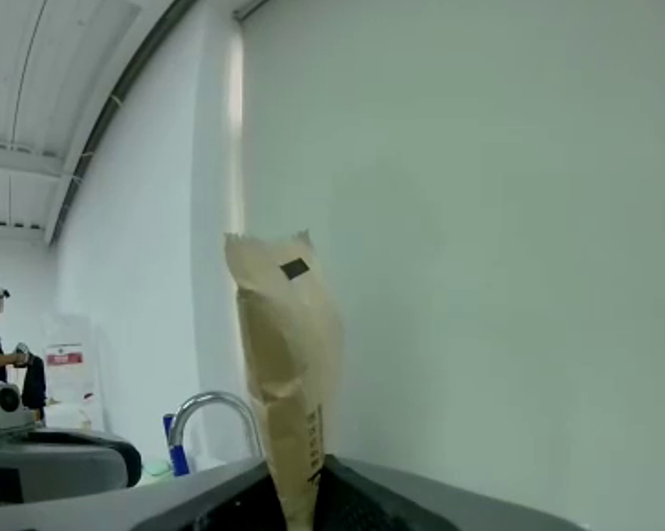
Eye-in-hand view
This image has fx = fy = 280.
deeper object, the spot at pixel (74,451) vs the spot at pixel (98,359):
the spot at pixel (98,359)
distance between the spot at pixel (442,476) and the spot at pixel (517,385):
0.230 metres
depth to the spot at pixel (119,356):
0.908 metres
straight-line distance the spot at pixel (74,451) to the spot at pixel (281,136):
0.844 metres
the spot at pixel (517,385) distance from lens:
0.405 metres
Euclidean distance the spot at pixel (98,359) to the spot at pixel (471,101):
1.787 metres
